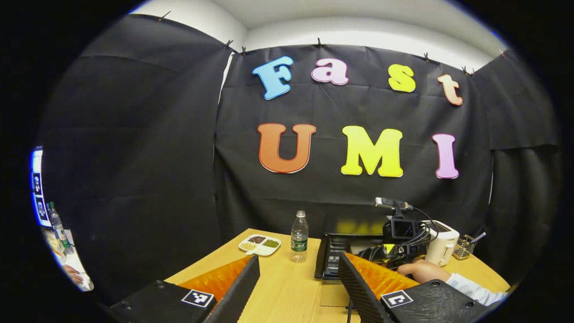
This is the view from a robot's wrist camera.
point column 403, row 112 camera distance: 32.4 inches
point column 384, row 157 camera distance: 32.3 inches
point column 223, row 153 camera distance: 38.3 inches
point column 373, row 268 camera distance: 3.7 inches
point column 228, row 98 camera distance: 39.4 inches
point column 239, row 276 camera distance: 3.6 inches
